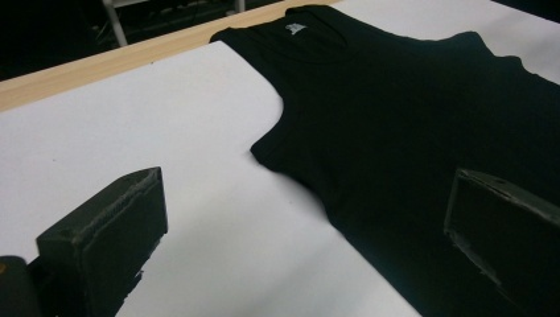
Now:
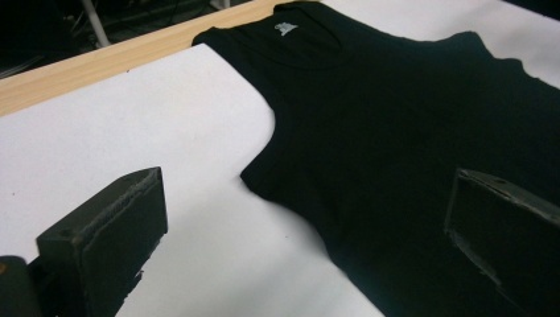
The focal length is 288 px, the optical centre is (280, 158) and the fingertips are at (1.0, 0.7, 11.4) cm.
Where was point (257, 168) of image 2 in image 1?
[266, 144]
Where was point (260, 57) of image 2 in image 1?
[272, 52]
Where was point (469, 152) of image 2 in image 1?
[466, 138]
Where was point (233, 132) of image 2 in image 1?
[244, 114]
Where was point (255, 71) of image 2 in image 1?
[266, 64]
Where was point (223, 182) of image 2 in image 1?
[234, 156]
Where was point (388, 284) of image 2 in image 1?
[382, 244]
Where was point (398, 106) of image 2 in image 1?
[398, 96]
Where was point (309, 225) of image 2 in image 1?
[311, 192]
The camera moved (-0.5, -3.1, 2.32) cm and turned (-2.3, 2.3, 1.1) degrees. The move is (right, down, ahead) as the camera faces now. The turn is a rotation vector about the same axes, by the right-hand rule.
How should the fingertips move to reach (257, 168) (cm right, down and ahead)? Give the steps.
Same point in image 1: (266, 144)
Lens distortion: small
With the camera's turn undone = (266, 144) rotated by (2.3, -2.3, -1.1) degrees = (254, 133)
Shift in y = 133 − 168 = -35 px
Pixels from centre = 133 − 158 = -25 px
Depth = (focal length × move down − pixels from centre × move ahead) ÷ shift = (288 × (-3.1) − (-25) × 2.32) ÷ (-35) = (-892.8 − (-58)) ÷ (-35) = -834.8 ÷ (-35) = 23.9 cm
Right of the camera = (x − centre x) × depth ÷ focal length = (257 − 280) × 23.9 ÷ 288 = -1.9 cm
Down from the camera = (y − centre y) × depth ÷ focal length = (168 − 158) × 23.9 ÷ 288 = 0.8 cm
From the fingertips = (right, down, depth) − fingertips = (-1.9, 0.8, 23.9) − (1.0, 0.7, 11.4) = (-2.9, 0.1, 12.5) cm
Between the fingers? no
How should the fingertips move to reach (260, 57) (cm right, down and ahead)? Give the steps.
Same point in image 1: (272, 52)
Lens distortion: small
With the camera's turn undone = (272, 52) rotated by (2.3, -2.3, -1.1) degrees = (258, 39)
Shift in y = 39 − 57 = -18 px
Pixels from centre = 39 − 158 = -119 px
Depth = (focal length × move down − pixels from centre × move ahead) ÷ shift = (288 × (-3.1) − (-119) × 2.32) ÷ (-18) = (-892.8 − (-276.08)) ÷ (-18) = -616.72 ÷ (-18) = 34.3 cm
Right of the camera = (x − centre x) × depth ÷ focal length = (260 − 280) × 34.3 ÷ 288 = -2.4 cm
Down from the camera = (y − centre y) × depth ÷ focal length = (57 − 158) × 34.3 ÷ 288 = -12.0 cm
From the fingertips = (right, down, depth) − fingertips = (-2.4, -12.0, 34.3) − (1.0, 0.7, 11.4) = (-3.4, -12.7, 22.9) cm
Between the fingers? no
